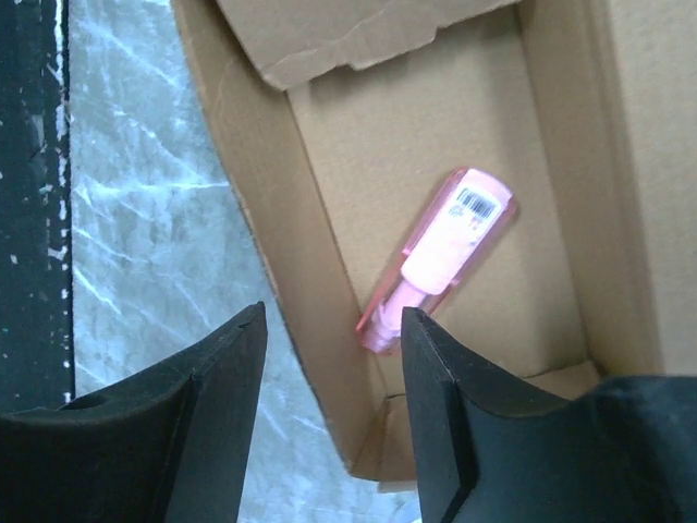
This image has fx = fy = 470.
Which direction in the camera image, right or left, would you advise sending the gripper so it ends up nearer the pink translucent tube?
(A) right
(B) left
(A)
If the gripper's shell got scuffed by the pink translucent tube, which side, left or right in the camera's view, would the scuff least likely be on?
(A) right
(B) left
(B)
